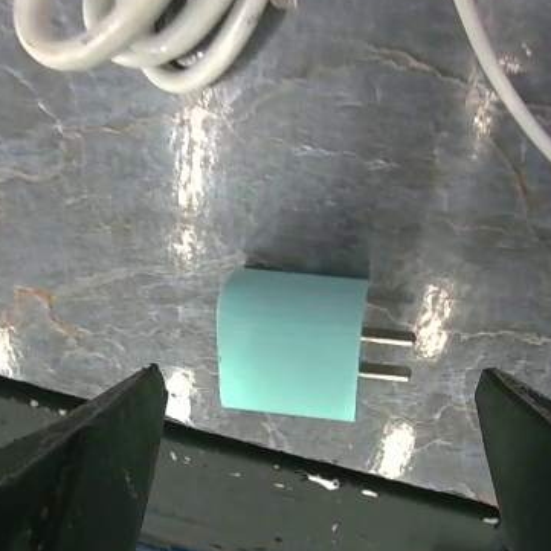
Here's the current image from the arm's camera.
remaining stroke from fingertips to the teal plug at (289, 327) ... 2 centimeters
